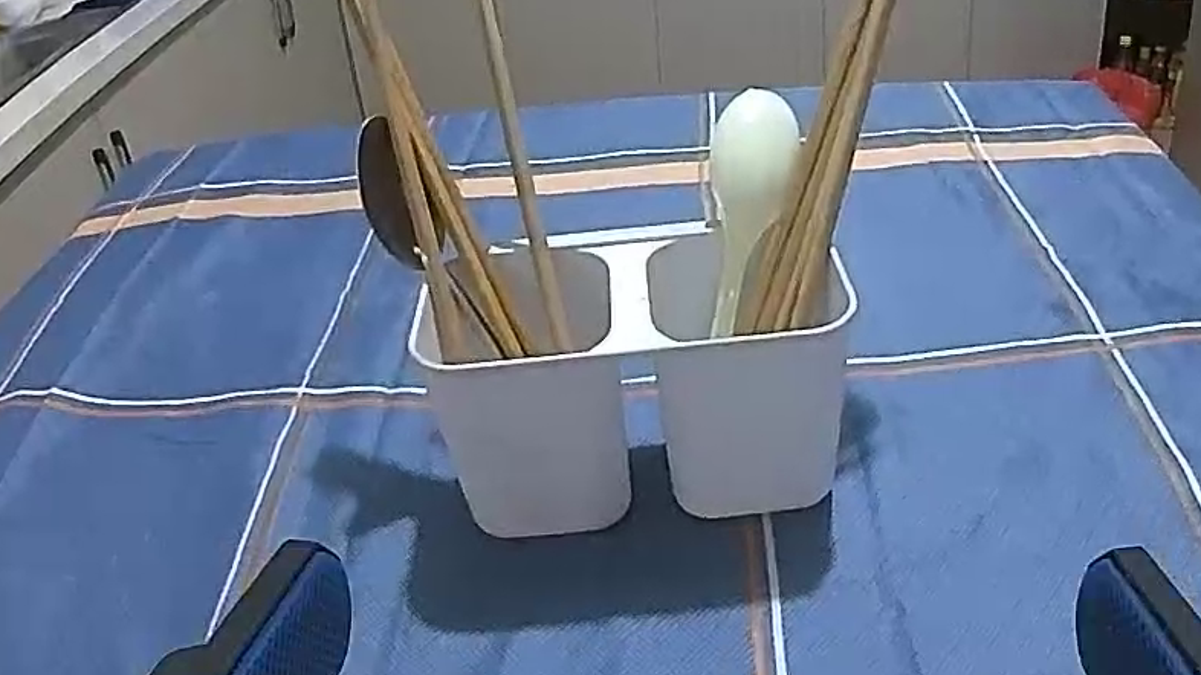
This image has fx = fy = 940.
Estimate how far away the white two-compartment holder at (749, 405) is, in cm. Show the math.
Physical span ≈ 14.5 cm
Opposite edges: (430, 397), (846, 356)
Apparent span = √((846 - 430)² + (397 - 356)²) = 418 px
Distance = focal length × physical span / apparent span = 940 × 14.5 / 418 = 32.6 cm
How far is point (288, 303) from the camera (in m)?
0.507
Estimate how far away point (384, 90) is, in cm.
34.0
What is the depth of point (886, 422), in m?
0.412
